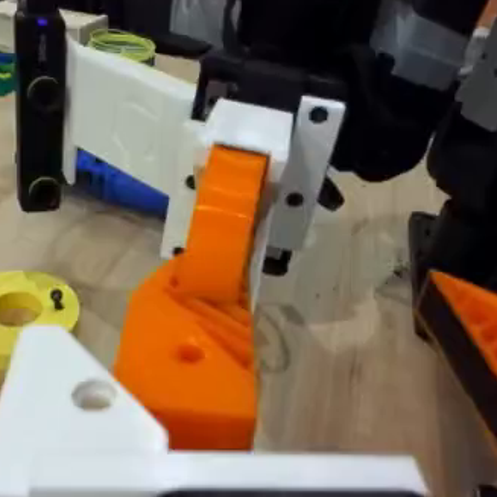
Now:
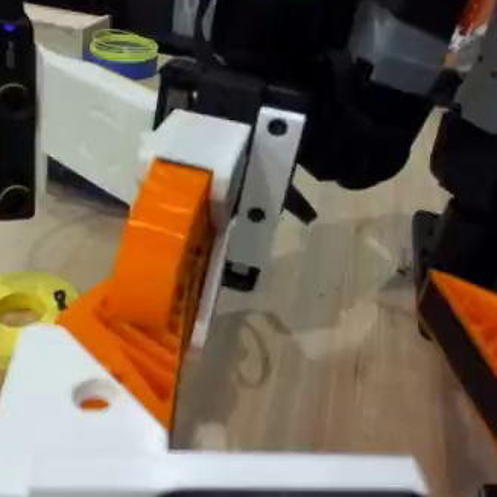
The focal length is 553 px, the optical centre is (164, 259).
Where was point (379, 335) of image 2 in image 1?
[375, 335]
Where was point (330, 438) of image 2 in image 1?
[327, 438]
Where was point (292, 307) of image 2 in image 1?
[289, 308]
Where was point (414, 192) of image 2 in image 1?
[410, 193]
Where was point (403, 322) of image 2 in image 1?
[399, 323]
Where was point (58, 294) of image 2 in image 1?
[55, 293]
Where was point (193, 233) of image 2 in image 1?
moved
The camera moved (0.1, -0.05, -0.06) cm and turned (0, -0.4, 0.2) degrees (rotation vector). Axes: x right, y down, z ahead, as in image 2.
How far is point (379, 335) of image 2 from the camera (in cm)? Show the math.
In image 1: (375, 335)
Lens distortion: small
With the camera's turn undone = (375, 335) rotated by (0, 0.4, -0.2) degrees = (380, 334)
Parallax in x = 380 - 379 = 1 px, too small to triangulate
Estimated depth: about 42.9 cm
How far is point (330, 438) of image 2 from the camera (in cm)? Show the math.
In image 1: (327, 438)
Lens distortion: small
With the camera's turn undone = (327, 438) rotated by (0, 0.4, -0.2) degrees = (332, 438)
Parallax in x = 332 - 330 = 2 px, too small to triangulate
Estimated depth: about 34.6 cm
